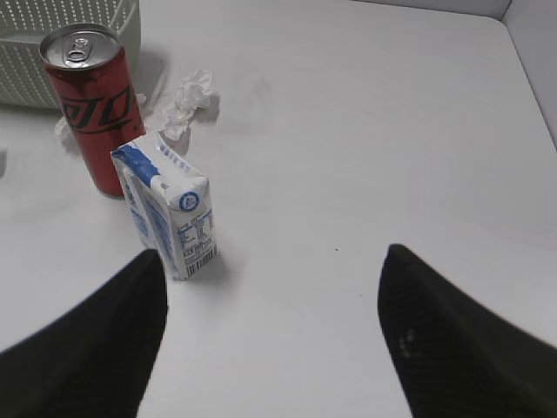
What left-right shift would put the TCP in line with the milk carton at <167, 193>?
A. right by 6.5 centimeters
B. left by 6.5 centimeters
B.
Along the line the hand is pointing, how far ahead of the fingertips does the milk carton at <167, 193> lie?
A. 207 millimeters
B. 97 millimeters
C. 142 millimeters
C.
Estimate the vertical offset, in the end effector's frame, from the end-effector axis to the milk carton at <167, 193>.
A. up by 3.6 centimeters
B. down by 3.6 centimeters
B.
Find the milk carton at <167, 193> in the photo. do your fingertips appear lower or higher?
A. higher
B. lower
B.
